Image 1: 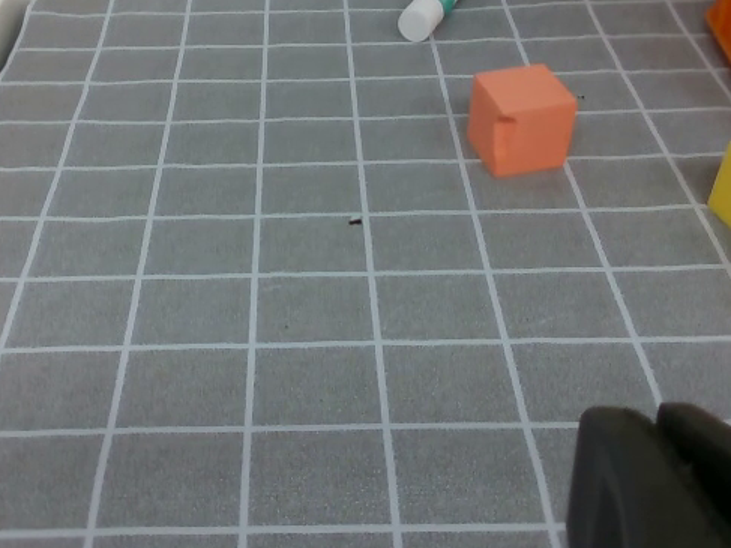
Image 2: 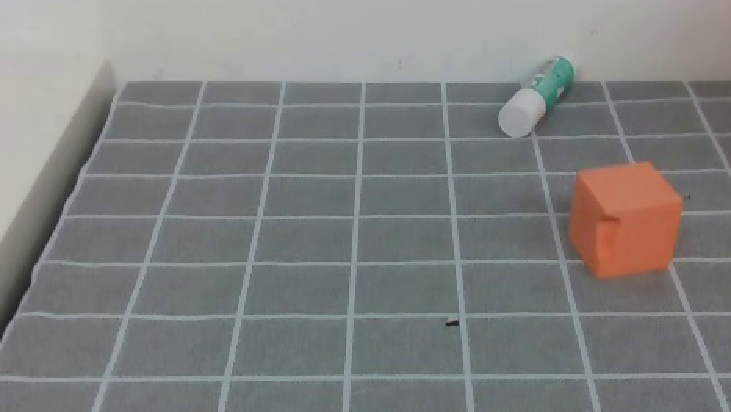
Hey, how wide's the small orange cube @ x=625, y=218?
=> 52 mm.
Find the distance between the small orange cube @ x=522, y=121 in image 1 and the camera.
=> 417 mm.
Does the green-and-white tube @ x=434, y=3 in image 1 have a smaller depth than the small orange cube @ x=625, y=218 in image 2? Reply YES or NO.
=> NO.
